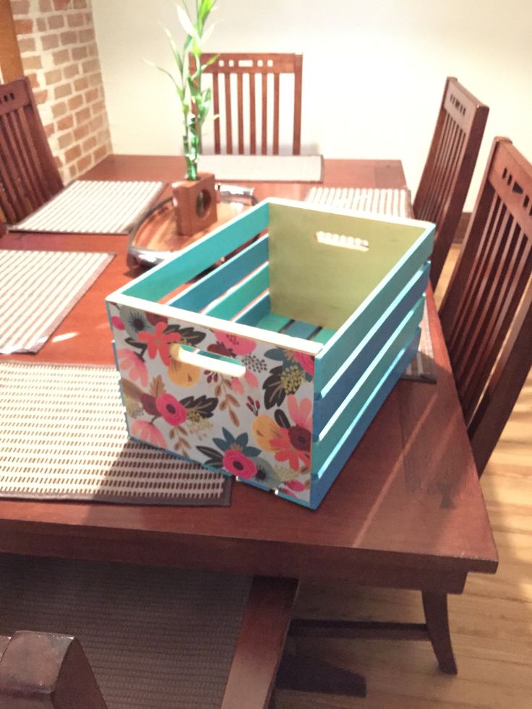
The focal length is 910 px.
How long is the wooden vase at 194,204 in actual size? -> around 0.12 meters
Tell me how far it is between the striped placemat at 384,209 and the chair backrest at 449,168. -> around 0.16 meters
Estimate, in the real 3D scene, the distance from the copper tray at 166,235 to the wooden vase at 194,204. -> around 0.08 meters
